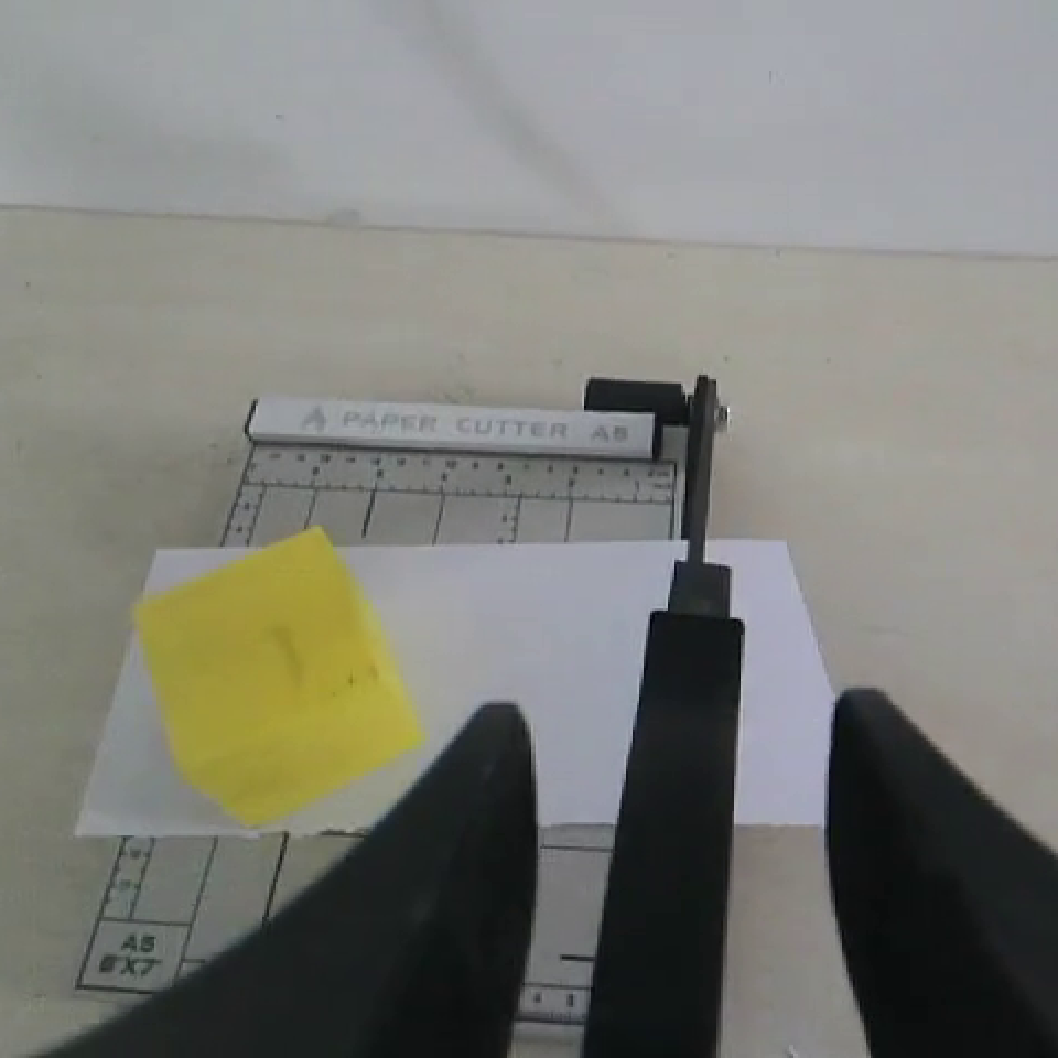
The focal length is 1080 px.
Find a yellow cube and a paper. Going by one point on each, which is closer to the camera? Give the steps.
Yellow cube: pixel (281, 695), depth ≈ 31.8 cm
Paper: pixel (536, 627), depth ≈ 39.4 cm
Depths: 31.8 < 39.4
Closer to the camera: yellow cube
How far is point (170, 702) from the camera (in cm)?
31.8
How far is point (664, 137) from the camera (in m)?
0.492
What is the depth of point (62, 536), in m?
0.465
